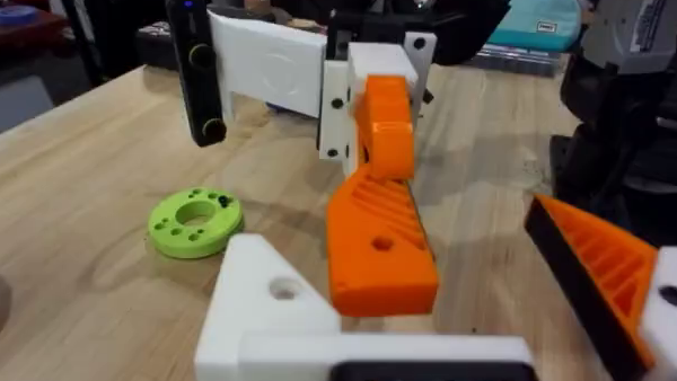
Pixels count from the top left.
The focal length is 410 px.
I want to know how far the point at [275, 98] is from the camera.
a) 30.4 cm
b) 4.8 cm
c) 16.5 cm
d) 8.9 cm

a)

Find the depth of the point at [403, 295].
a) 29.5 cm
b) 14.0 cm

b)

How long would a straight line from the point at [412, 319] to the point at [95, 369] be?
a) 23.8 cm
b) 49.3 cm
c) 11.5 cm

a)

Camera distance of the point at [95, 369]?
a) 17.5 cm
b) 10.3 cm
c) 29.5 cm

c)

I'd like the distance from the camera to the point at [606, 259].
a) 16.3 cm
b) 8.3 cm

a)

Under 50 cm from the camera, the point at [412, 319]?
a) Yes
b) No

a)

